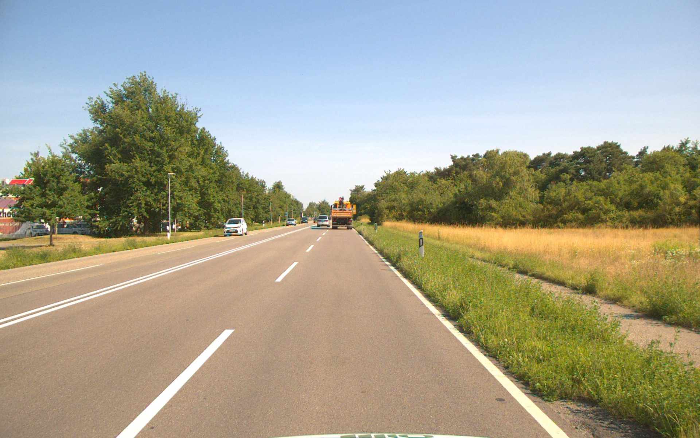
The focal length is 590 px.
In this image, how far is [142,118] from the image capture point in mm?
59888

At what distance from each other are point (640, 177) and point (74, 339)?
71054mm

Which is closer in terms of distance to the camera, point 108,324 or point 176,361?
point 176,361

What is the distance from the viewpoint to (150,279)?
47.2ft

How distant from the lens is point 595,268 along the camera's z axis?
15294 millimetres

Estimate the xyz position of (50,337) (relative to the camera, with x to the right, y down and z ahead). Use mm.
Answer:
(-3915, 1494, 7545)

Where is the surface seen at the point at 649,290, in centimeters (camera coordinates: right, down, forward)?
(490, 120, 982)

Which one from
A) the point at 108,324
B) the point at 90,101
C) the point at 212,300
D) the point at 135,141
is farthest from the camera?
the point at 90,101

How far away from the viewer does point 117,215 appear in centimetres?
5899

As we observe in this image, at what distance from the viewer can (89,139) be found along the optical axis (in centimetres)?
6856

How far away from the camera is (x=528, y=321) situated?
296 inches

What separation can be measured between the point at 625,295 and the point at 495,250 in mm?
13088

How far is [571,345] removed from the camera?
6.39 metres

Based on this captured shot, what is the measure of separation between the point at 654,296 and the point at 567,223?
60541 mm

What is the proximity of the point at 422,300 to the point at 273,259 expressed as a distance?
10905 mm

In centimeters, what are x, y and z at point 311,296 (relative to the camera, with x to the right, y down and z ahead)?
(-87, 151, 1143)

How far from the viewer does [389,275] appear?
15.9 m

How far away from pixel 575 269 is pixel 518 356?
10.5 metres

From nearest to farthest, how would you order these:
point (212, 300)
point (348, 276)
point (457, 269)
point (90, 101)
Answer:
1. point (212, 300)
2. point (457, 269)
3. point (348, 276)
4. point (90, 101)

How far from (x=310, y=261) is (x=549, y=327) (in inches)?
551

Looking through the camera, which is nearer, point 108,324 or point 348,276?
point 108,324

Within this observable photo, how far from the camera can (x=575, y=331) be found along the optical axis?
613cm

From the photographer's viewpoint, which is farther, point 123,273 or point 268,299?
point 123,273
